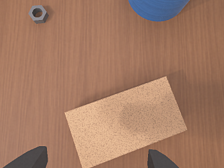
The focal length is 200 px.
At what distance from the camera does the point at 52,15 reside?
0.814 ft

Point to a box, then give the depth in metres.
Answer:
[125, 122], 0.202 metres

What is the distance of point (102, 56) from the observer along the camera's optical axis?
0.246 meters

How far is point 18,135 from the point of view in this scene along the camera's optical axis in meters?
0.233

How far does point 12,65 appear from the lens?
241 mm

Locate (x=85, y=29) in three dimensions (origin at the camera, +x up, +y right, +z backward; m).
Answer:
(0.070, -0.033, -0.248)

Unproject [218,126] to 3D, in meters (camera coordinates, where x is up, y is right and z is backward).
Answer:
(-0.052, 0.130, -0.243)

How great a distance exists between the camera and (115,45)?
0.248 m

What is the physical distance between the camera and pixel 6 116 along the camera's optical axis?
235mm

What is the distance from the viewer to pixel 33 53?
243 mm

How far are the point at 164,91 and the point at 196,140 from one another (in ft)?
0.275

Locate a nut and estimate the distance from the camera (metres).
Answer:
(36, 9), 0.242 metres

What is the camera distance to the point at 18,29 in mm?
245
